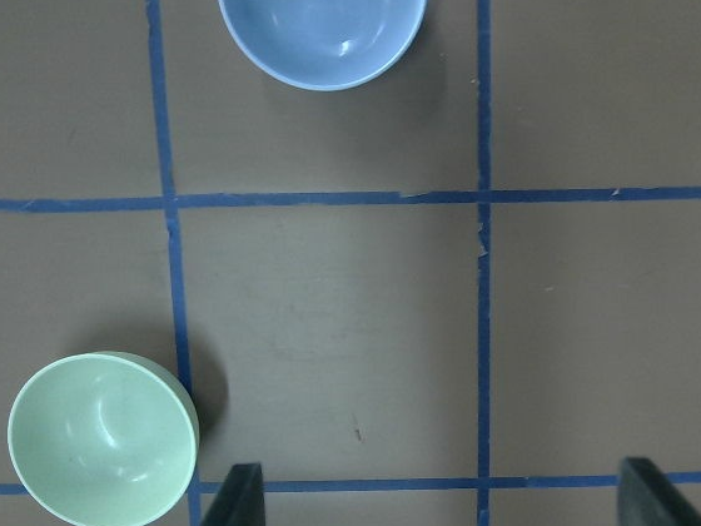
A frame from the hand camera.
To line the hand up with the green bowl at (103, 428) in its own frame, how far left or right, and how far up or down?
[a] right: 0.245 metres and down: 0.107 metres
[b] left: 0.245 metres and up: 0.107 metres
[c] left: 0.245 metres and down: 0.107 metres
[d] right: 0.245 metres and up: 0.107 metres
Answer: [c]
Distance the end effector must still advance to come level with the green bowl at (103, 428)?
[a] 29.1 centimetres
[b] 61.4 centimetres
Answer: [a]
